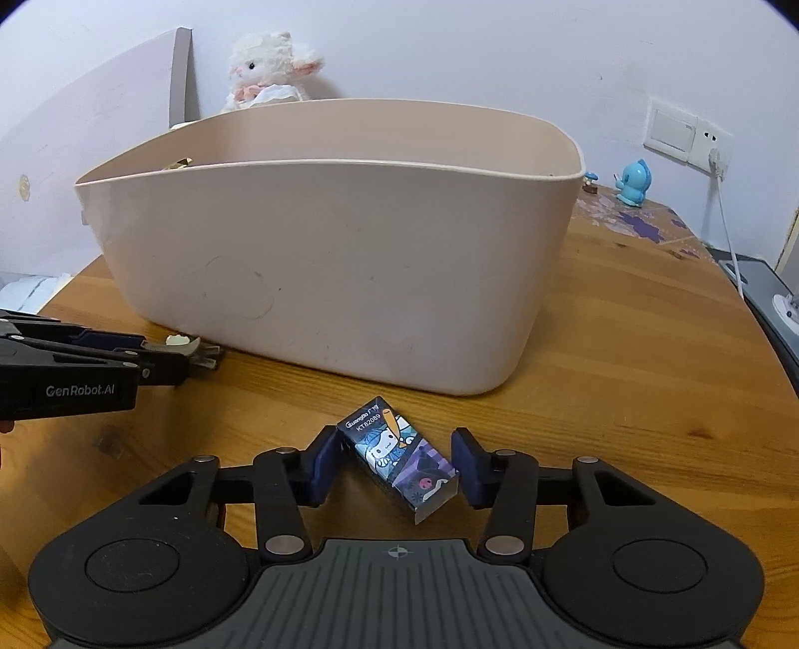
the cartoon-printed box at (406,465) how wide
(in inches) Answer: 0.8 in
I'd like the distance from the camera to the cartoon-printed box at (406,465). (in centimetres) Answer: 12.4 cm
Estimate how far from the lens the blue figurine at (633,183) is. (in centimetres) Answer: 41.3 cm
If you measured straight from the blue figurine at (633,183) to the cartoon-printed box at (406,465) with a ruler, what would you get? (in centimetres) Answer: 51.8 cm
